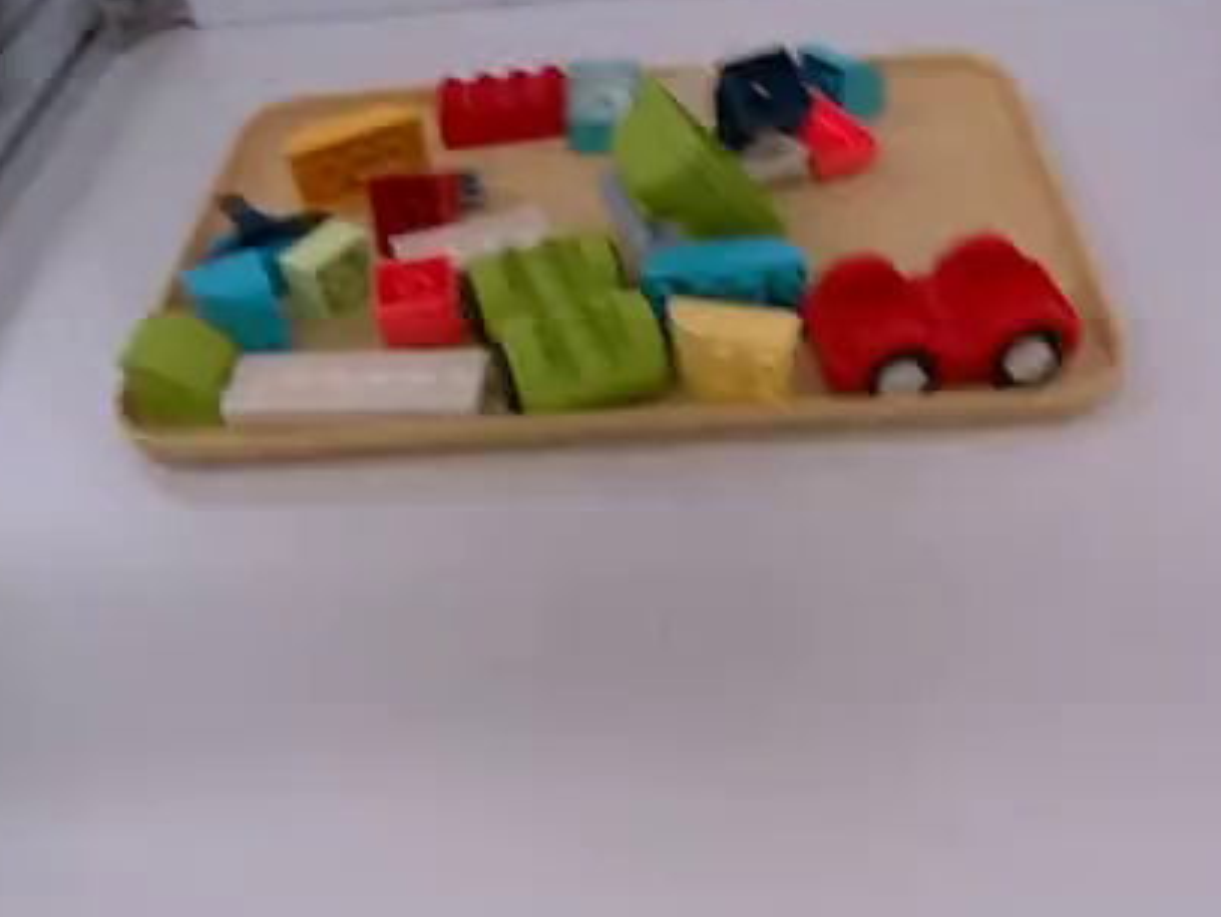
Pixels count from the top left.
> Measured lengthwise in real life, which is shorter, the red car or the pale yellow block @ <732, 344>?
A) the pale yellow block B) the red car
A
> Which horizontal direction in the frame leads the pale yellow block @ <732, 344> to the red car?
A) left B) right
B
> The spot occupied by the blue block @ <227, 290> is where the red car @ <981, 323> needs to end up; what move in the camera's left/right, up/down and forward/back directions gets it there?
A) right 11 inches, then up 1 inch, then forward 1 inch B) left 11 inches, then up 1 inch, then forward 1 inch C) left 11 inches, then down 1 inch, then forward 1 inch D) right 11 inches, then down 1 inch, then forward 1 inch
B
